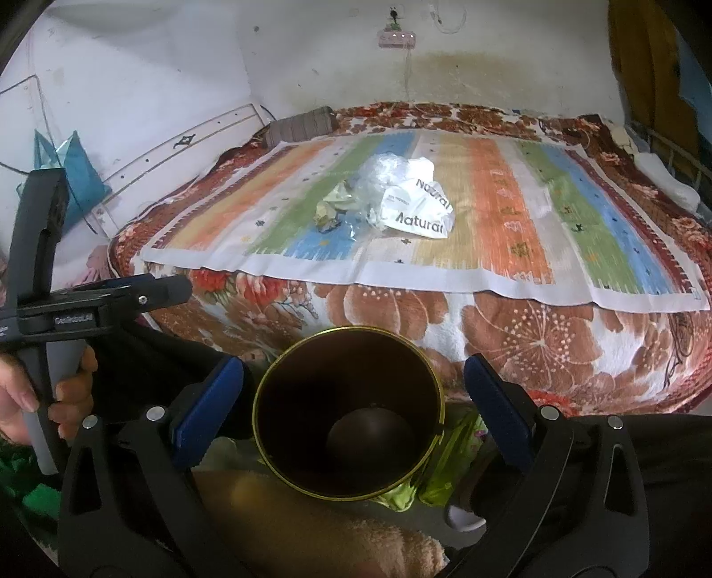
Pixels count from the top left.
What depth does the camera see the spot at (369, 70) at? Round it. Measured from the camera, the spot at (369, 70) is 110 cm away.
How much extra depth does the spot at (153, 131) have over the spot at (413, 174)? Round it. The spot at (153, 131) sits deeper in the scene than the spot at (413, 174), by 40 cm.
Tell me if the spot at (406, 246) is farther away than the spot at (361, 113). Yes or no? no
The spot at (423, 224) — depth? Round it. From the lens, the spot at (423, 224) is about 42 cm away.
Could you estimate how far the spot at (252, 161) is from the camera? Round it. In this image, the depth of the spot at (252, 161) is roughly 106 cm.
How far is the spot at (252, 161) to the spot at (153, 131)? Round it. A straight line from the spot at (252, 161) to the spot at (153, 131) would be 57 cm long.
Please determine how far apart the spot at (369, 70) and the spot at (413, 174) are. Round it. The estimated distance from the spot at (413, 174) to the spot at (369, 70) is 107 cm.
